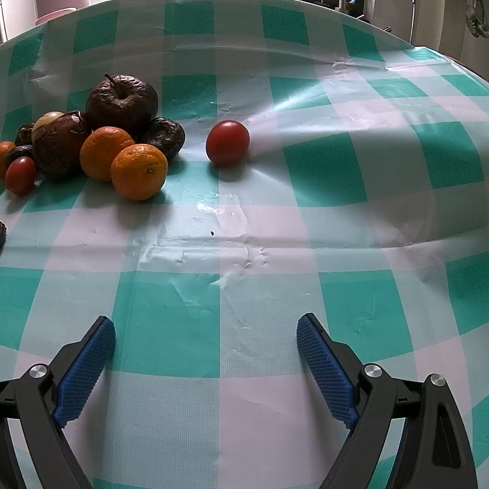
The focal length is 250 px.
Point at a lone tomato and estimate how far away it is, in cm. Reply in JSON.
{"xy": [228, 142], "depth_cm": 18.3}
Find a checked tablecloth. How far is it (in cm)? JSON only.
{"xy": [205, 309], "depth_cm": 12.6}
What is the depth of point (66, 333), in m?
0.116
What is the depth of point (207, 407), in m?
0.096
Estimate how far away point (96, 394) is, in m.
0.097
